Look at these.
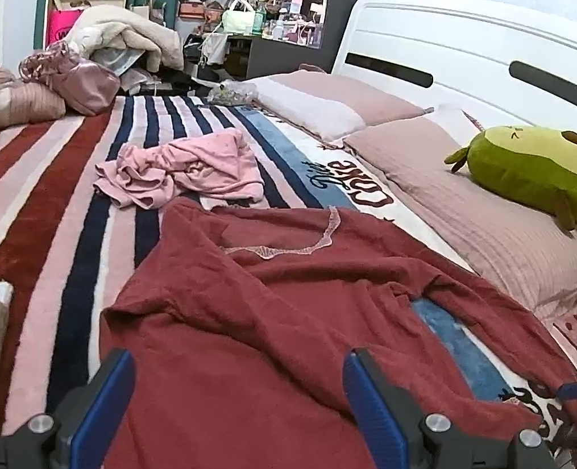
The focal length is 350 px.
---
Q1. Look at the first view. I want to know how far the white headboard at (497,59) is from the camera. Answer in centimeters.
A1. 81 cm

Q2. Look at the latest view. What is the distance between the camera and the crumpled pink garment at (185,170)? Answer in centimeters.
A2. 54 cm

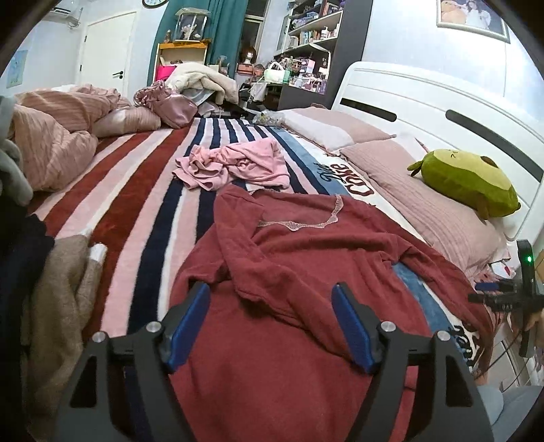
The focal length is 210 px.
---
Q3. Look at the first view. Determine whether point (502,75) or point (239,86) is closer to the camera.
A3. point (502,75)

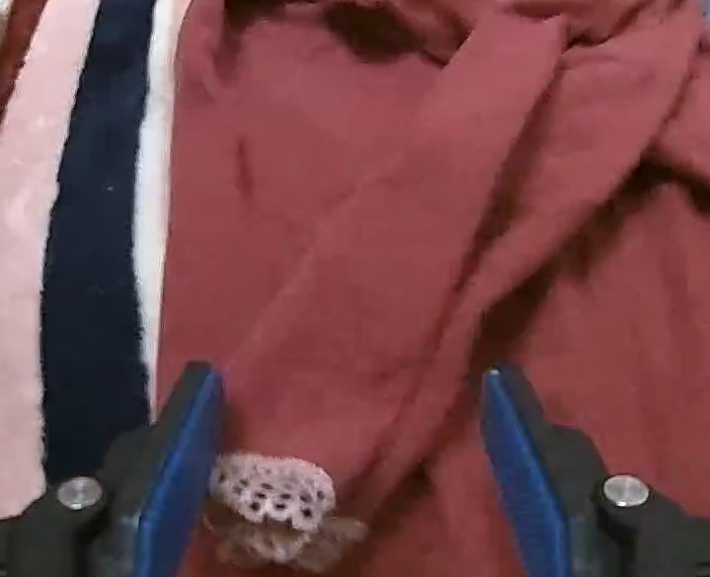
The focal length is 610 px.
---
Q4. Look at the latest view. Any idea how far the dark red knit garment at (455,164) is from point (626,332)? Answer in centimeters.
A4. 7 cm

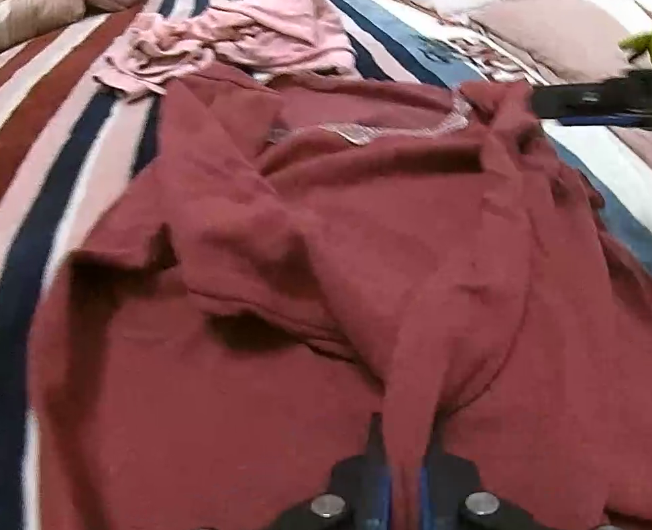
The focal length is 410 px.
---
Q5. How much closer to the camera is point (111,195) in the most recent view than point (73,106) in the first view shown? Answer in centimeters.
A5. 57 cm

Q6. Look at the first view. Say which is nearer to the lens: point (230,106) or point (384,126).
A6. point (384,126)

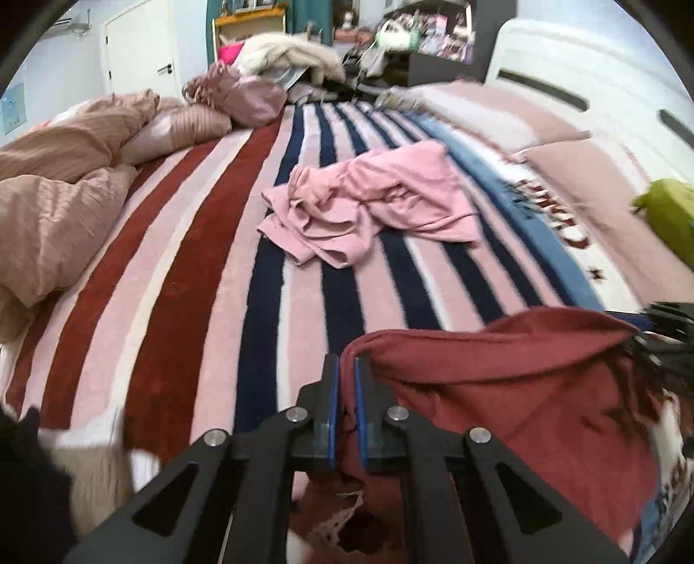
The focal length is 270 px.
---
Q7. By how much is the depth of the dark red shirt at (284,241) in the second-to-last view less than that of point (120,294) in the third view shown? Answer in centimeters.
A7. 3 cm

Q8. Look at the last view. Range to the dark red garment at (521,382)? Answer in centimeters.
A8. 13 cm

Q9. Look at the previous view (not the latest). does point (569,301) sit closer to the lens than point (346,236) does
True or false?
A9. true

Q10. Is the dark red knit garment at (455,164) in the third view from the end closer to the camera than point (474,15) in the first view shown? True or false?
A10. true

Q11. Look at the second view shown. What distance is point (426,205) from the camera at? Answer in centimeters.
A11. 42 cm

